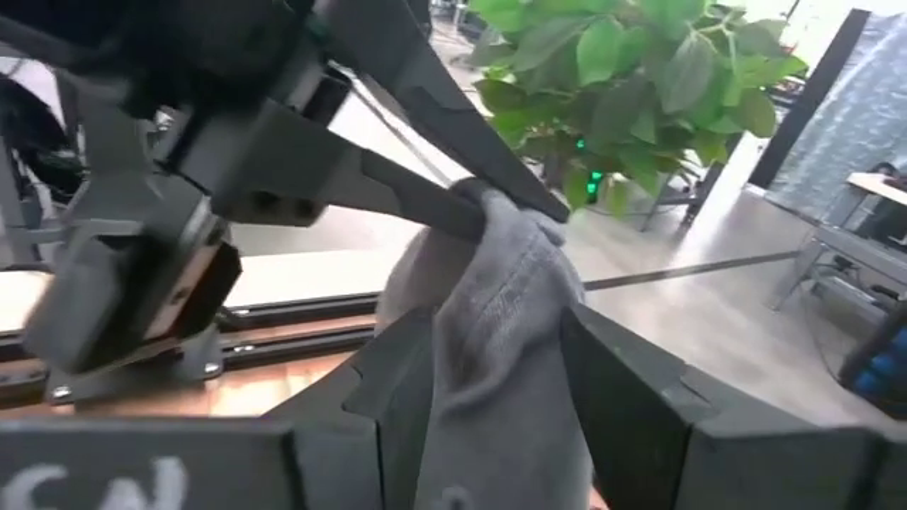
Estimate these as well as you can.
Along the viewing direction, how far away is the grey hat at <488, 319>? Round it. That's 12 centimeters.
